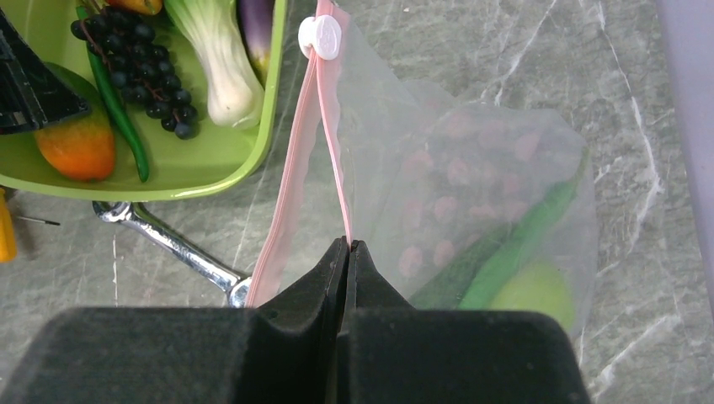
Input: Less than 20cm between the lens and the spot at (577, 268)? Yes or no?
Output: No
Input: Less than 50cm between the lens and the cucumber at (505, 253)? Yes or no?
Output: Yes
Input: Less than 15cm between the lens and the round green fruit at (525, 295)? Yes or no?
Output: No
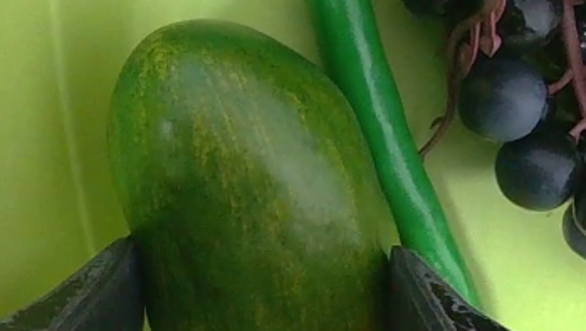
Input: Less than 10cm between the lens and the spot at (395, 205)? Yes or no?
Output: No
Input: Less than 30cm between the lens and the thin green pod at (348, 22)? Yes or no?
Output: Yes
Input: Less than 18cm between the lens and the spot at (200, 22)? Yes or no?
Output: Yes
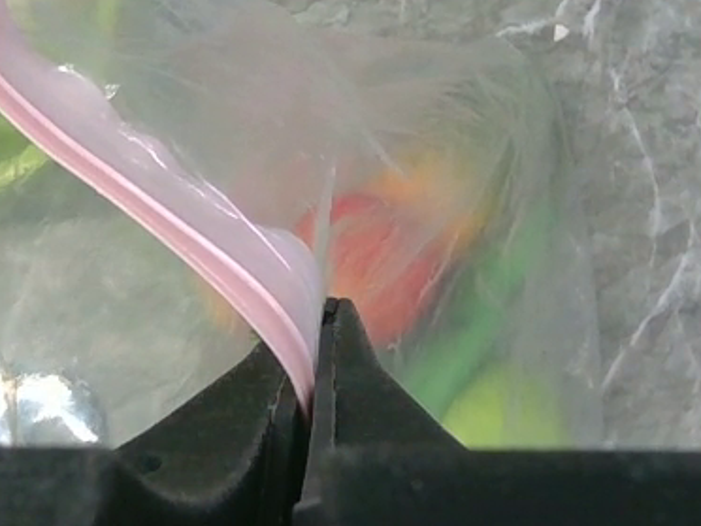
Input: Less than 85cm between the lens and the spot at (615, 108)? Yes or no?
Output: Yes
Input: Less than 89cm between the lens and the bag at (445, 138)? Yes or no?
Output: Yes
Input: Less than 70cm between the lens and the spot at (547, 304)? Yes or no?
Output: Yes
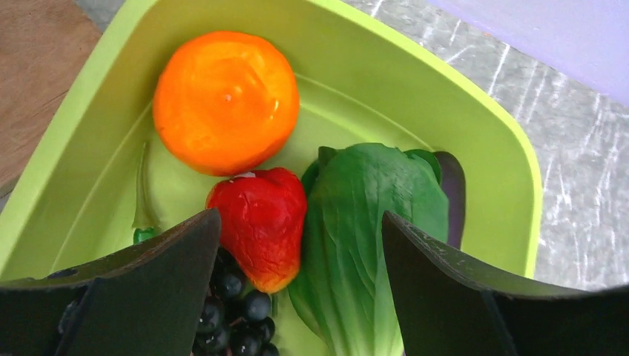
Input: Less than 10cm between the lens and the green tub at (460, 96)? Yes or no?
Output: No
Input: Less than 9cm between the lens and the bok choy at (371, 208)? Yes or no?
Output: No
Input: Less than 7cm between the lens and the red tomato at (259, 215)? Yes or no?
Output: No
